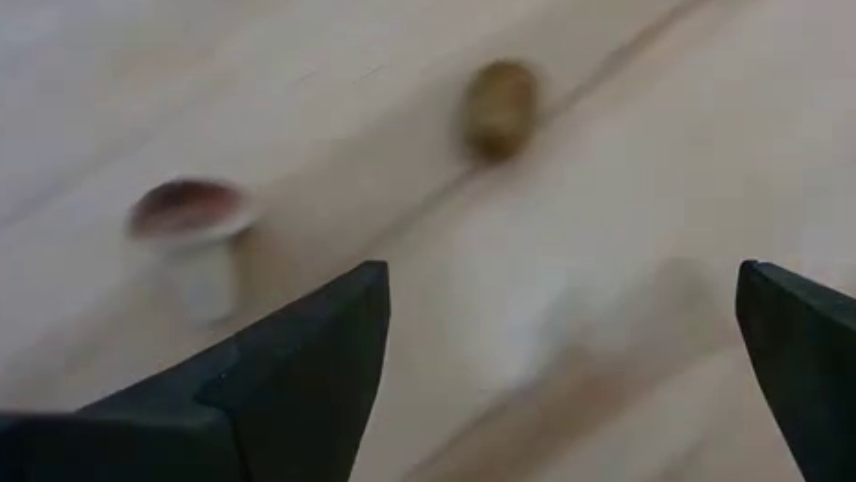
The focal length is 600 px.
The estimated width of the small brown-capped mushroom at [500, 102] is 1 inch.
